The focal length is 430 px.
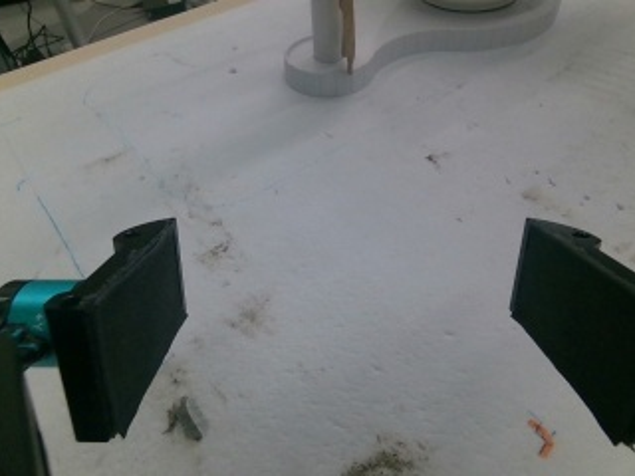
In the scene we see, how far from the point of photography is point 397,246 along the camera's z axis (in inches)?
7.35

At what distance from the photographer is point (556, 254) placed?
0.299 feet

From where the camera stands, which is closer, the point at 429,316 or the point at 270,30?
the point at 429,316

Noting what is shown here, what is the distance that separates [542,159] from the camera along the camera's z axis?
0.222 metres

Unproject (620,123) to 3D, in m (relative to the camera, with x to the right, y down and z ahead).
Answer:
(0.168, -0.063, 0.240)

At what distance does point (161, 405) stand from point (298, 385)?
0.154 feet

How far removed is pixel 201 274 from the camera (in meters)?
0.179

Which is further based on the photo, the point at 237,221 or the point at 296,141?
the point at 296,141

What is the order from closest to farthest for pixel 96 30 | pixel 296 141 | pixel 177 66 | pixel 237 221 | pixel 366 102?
pixel 237 221 → pixel 296 141 → pixel 366 102 → pixel 177 66 → pixel 96 30

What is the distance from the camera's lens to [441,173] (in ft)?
0.712

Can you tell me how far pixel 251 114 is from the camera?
258 mm

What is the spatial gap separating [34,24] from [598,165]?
6.618 ft

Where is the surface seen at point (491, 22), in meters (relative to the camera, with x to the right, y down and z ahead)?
(0.120, -0.150, 0.299)

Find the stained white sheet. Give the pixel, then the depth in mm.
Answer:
(366, 217), 199 mm

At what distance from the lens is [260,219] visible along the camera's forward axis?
0.655 feet

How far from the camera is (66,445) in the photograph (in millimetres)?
136

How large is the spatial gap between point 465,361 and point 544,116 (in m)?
0.168

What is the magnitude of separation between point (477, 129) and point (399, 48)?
3.66 inches
